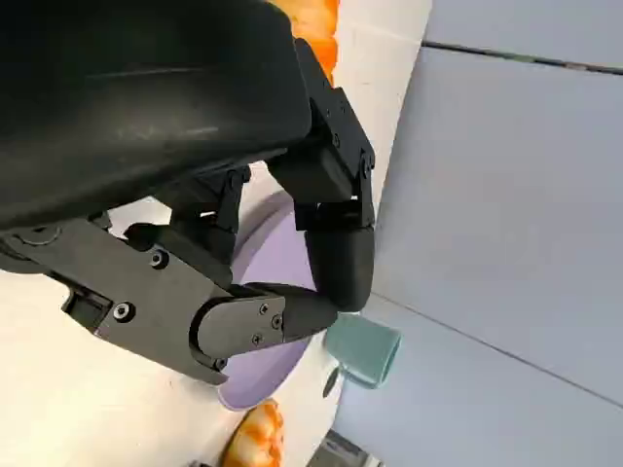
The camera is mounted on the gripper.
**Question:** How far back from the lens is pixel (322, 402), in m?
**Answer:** about 0.674 m

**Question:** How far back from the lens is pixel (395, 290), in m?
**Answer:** about 0.632 m

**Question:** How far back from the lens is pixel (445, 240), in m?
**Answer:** about 0.557 m

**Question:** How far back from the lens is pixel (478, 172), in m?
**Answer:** about 0.504 m

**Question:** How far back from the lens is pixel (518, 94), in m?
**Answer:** about 0.453 m

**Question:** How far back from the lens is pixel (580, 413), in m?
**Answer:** about 0.511 m

